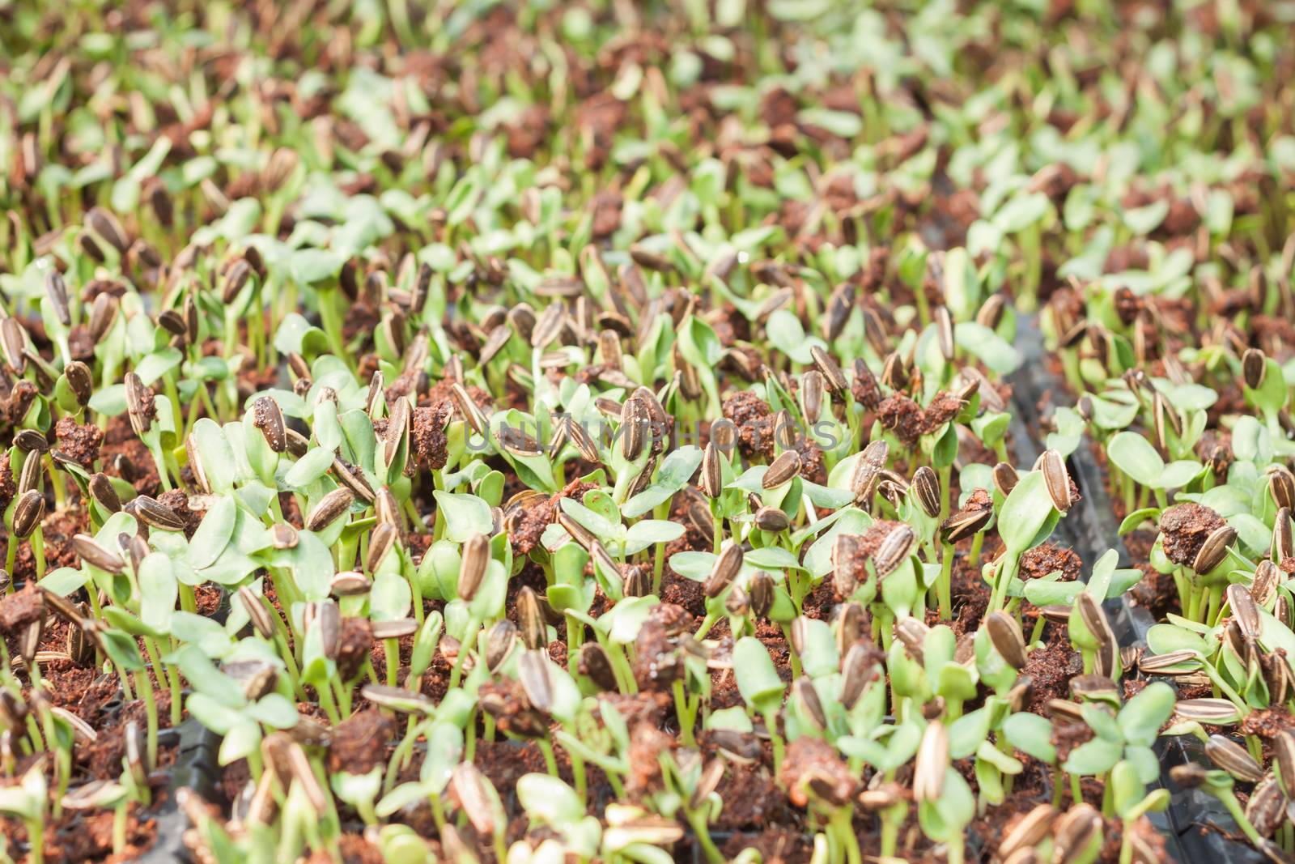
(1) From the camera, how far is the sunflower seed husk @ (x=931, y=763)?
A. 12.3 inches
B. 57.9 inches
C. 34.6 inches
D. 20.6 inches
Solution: A
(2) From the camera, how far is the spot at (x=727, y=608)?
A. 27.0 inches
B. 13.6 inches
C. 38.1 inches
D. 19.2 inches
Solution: B
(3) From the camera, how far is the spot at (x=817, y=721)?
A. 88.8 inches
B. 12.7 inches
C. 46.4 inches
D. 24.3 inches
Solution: B
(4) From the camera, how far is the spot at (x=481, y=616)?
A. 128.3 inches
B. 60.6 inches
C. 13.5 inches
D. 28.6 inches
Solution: C
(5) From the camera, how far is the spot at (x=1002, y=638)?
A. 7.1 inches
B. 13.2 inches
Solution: B
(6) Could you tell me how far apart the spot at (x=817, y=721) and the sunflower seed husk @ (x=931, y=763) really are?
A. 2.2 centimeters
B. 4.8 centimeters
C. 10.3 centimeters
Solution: A
